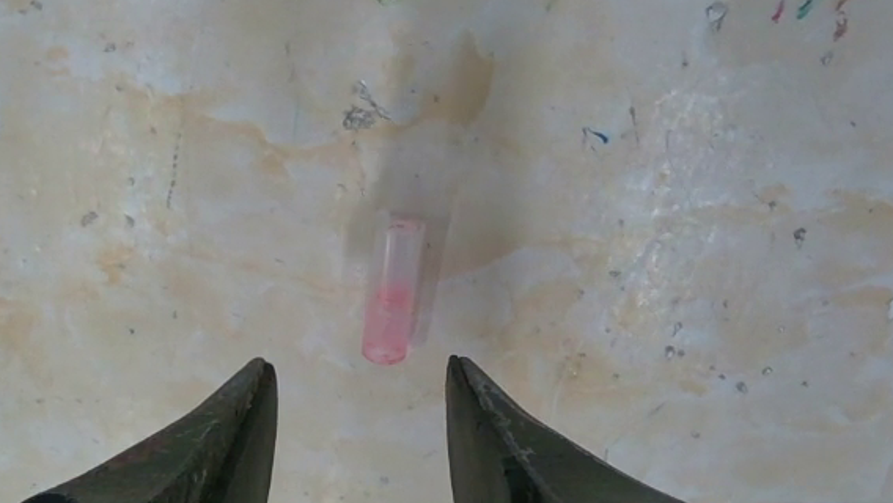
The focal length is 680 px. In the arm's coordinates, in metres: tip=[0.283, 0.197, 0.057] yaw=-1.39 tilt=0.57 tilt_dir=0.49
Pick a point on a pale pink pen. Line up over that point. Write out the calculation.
Pale pink pen: pixel (400, 239)
Going straight down, the gripper lands at: (393, 302)
Gap right in the image ~ 0.002 m
Gap up in the image ~ 0.018 m
Image right, in the arm's axes = (cos(yaw), sin(yaw)) = (cos(-1.39), sin(-1.39)) = (0.180, -0.984)
Image up, in the arm's axes = (-sin(yaw), cos(yaw)) = (0.984, 0.180)
Move = gap right * image right + gap up * image up = 0.002 * (0.180, -0.984) + 0.018 * (0.984, 0.180) = (0.018, 0.001) m
New position = tip + move = (0.283, 0.197) + (0.018, 0.001) = (0.301, 0.198) m
Length of the move = sqrt(0.018**2 + 0.001**2) = 0.018 m
Lined up already (within 0.02 m)? 0.018 < 0.02, so yes
